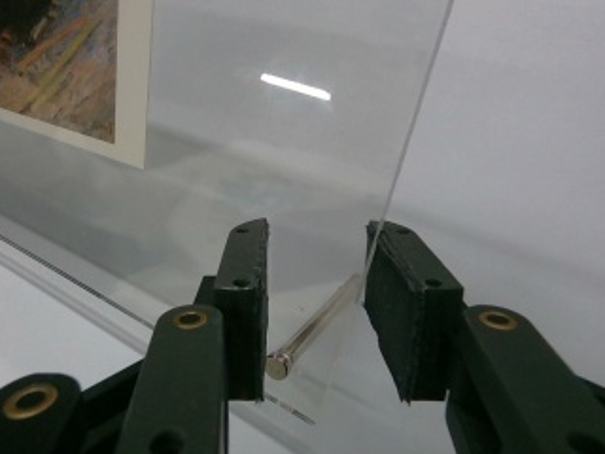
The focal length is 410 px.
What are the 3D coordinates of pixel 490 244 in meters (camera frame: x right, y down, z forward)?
(0.079, 0.008, 0.177)

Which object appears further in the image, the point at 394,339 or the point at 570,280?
the point at 570,280

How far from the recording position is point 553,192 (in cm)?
19.2

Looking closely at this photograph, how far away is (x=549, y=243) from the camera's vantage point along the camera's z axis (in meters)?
0.176

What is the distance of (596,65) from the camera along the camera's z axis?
0.245 metres

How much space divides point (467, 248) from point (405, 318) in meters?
0.108

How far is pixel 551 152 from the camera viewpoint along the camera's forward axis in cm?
20.6

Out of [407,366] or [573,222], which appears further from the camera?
[573,222]

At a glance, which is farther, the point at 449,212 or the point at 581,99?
the point at 581,99

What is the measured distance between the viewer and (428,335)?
0.077 meters

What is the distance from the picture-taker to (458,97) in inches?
9.30

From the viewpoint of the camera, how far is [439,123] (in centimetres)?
22.4

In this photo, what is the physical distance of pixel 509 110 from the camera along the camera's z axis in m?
0.227

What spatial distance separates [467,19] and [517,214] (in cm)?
16.8

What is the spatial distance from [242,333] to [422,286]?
3.4 centimetres

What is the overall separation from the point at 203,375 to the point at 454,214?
0.158m

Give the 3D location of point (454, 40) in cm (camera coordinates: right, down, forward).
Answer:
(9.8, -12.1, 26.9)
